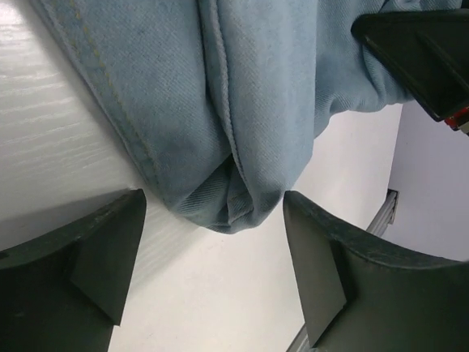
Q1. Measure the gap from the fingertips to the denim at (231, 198). Answer in a sentence.
A1. The distance separating the denim at (231, 198) from the fingertips is 1.3 centimetres.

